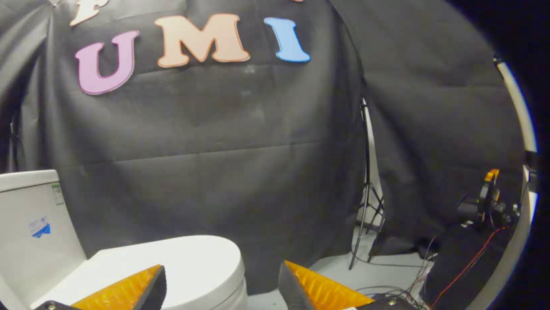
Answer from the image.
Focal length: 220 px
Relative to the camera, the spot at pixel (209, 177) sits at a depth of 0.767 metres.
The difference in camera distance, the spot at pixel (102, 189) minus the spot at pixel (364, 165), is -0.415 metres.
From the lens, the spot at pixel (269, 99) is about 0.855 metres away.
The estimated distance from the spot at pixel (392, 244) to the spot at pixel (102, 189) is 1.490 metres.
